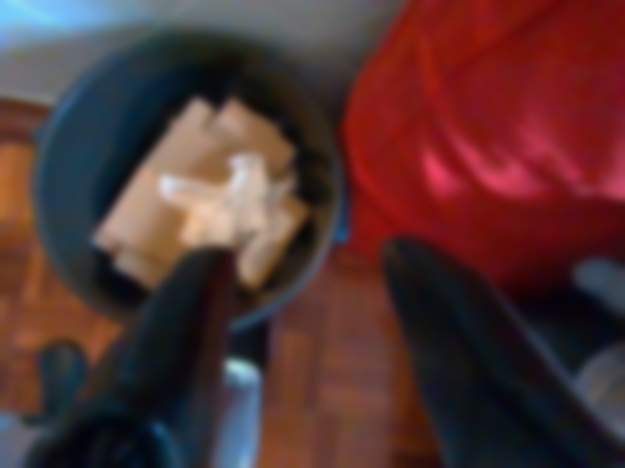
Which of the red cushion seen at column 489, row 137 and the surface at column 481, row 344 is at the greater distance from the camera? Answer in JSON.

{"answer": "red cushion seen at column 489, row 137"}

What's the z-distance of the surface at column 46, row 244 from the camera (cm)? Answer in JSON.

{"answer_cm": 37.3}

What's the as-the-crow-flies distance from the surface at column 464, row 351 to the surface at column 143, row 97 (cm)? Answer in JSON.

{"answer_cm": 45.6}

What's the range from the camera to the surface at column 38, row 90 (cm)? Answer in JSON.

{"answer_cm": 61.2}

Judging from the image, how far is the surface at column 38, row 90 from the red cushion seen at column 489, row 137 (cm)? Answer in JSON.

{"answer_cm": 67.5}

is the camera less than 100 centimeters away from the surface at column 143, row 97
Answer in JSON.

{"answer": true}

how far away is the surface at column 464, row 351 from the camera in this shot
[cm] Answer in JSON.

{"answer_cm": 6.4}

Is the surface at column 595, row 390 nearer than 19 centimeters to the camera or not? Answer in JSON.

{"answer": false}

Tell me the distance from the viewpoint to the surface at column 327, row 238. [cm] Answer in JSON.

{"answer_cm": 38.6}

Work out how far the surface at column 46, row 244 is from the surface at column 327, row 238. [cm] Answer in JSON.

{"answer_cm": 26.7}

